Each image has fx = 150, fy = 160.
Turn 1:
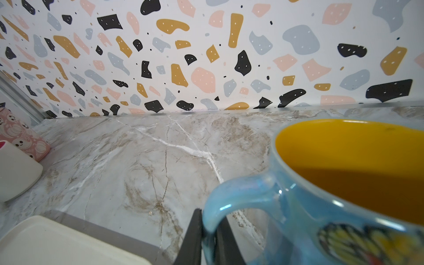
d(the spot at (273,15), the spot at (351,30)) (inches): 4.6
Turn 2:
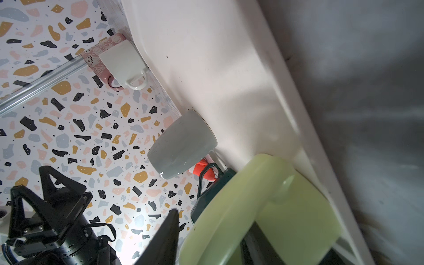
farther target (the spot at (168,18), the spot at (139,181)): spot at (139,181)
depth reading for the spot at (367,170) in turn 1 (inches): 3.6
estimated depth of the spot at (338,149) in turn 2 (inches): 2.8
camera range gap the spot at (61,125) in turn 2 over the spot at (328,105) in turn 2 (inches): 23.3
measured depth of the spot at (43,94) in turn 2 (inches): 24.5
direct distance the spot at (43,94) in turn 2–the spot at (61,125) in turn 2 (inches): 5.2
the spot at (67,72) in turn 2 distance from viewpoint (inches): 24.9
